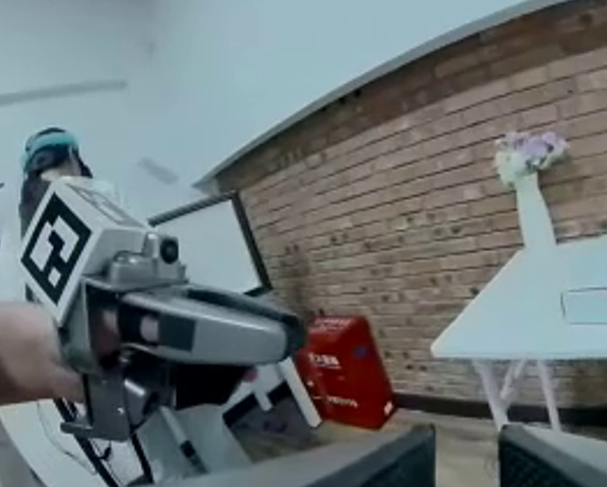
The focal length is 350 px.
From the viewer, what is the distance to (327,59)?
1.233 metres

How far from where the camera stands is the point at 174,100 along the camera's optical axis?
225.4 centimetres

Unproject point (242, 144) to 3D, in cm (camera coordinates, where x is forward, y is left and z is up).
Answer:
(177.9, 30.6, 46.3)

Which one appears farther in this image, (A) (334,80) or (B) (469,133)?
(A) (334,80)

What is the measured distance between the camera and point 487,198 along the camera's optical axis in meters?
1.032

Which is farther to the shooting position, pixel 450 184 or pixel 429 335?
pixel 429 335

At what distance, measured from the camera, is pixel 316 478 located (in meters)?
0.069

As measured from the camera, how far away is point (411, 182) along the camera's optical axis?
1.258 m

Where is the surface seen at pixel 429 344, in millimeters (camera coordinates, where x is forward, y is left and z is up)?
(1405, -513, -437)

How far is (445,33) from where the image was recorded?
873 mm

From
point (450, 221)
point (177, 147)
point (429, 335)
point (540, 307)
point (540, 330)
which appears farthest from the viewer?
point (177, 147)

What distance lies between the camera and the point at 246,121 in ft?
5.588

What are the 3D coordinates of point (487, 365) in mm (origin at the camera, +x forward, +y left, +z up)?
(653, -375, -268)

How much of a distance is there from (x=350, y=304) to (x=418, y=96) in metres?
1.011

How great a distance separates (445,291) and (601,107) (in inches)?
33.64

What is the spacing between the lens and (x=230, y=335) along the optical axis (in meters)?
0.212

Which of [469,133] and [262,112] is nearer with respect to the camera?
[469,133]

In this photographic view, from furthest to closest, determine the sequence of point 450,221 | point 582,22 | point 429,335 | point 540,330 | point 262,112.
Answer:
point 262,112, point 429,335, point 450,221, point 582,22, point 540,330

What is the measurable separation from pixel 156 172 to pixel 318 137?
4.057ft

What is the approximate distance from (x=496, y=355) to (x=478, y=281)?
0.695m

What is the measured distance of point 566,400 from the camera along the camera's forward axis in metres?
0.986

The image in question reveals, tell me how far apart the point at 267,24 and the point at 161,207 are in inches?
52.04

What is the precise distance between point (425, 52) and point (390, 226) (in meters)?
0.667
